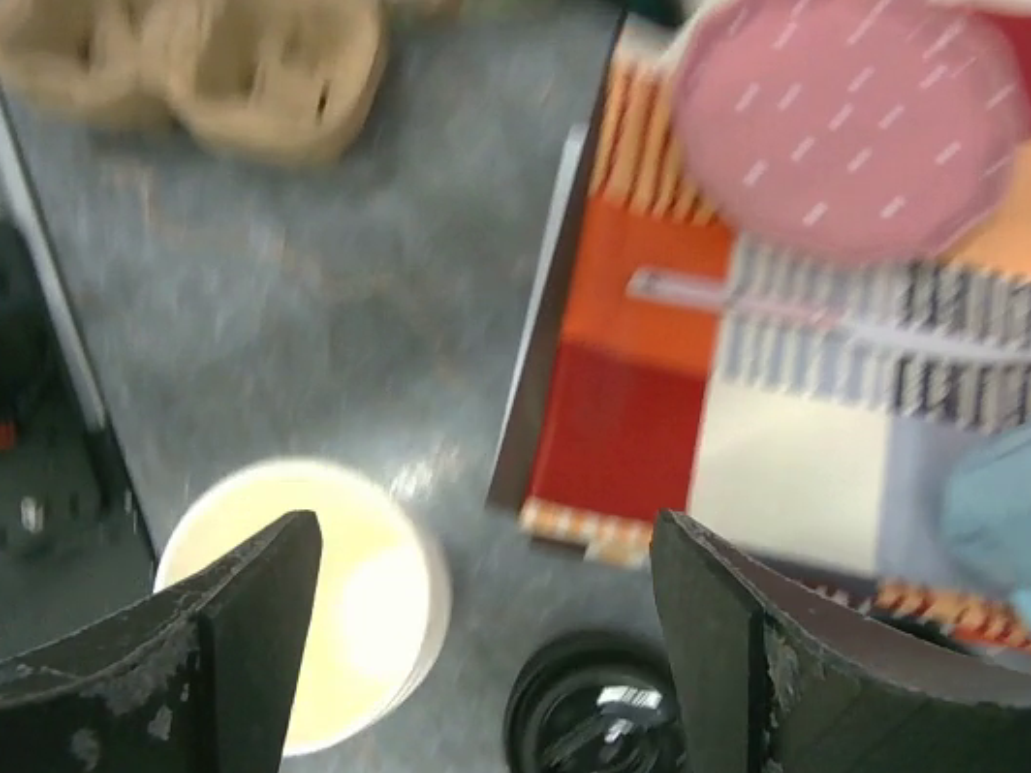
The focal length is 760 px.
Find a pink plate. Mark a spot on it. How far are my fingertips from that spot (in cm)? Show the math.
Where the fingertips would meet: pixel (484, 530), depth ≈ 14.9 cm
Pink plate: pixel (853, 117), depth ≈ 44.1 cm
Forward = object depth − fingertip depth = 44.1 − 14.9 = 29.2 cm
Right of the fingertips ≈ 21.2 cm
Down from the fingertips ≈ -20.1 cm
Straight-line distance = √(forward² + right² + down²) = √(29.2² + 21.2² + (-20.1)²) = 41.3 cm
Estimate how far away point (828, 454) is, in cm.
40.1
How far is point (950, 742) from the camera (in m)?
0.054
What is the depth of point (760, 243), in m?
0.428
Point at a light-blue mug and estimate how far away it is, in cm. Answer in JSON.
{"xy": [1030, 504], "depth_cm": 29.9}
